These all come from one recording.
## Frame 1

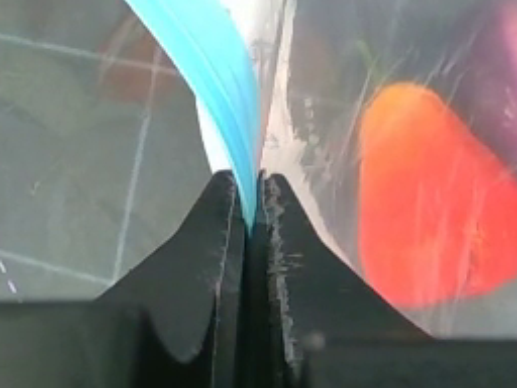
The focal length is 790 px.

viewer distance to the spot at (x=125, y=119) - 0.38 m
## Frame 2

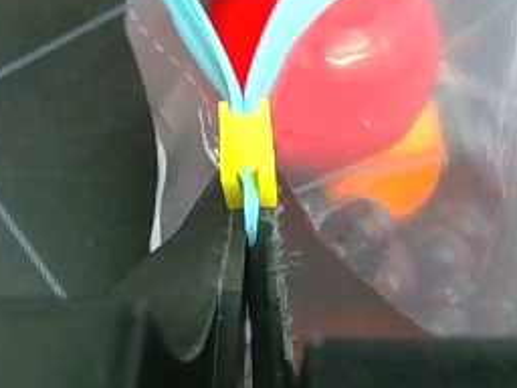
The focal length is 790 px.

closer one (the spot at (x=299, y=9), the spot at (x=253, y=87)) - the spot at (x=253, y=87)
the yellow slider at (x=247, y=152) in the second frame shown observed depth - 0.12 m
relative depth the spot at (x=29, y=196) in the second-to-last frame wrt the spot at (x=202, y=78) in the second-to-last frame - 0.29 m
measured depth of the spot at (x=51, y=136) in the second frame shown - 0.33 m
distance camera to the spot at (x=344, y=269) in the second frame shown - 0.10 m
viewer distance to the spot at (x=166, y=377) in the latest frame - 0.04 m
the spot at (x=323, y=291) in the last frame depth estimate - 0.09 m
